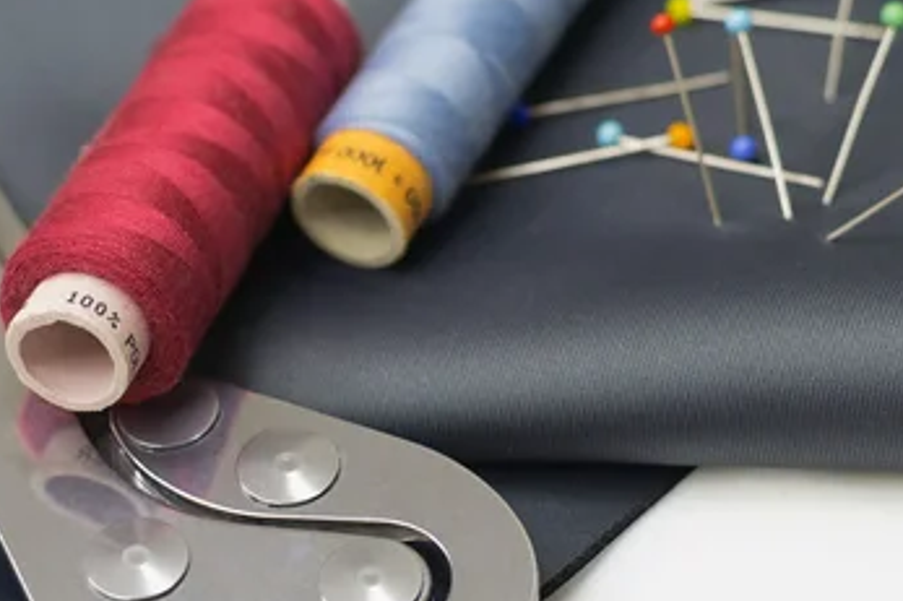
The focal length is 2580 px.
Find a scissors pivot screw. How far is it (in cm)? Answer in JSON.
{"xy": [373, 581], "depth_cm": 27.0}
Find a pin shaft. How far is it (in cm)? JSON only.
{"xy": [625, 94], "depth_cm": 32.8}
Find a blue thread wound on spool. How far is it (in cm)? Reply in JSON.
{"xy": [490, 9], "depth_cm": 32.5}
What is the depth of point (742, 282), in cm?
29.5
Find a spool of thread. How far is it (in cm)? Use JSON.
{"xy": [175, 188], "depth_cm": 29.0}
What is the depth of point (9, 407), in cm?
28.6
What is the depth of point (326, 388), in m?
0.292
